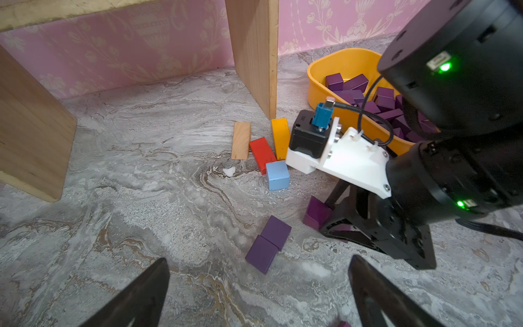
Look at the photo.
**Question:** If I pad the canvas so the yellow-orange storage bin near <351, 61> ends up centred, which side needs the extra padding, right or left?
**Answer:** right

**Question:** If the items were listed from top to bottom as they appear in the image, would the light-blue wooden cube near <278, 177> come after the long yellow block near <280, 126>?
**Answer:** yes

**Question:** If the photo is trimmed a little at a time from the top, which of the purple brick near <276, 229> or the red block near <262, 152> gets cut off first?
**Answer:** the red block

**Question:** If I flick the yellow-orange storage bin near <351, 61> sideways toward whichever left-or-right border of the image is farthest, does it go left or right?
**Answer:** left

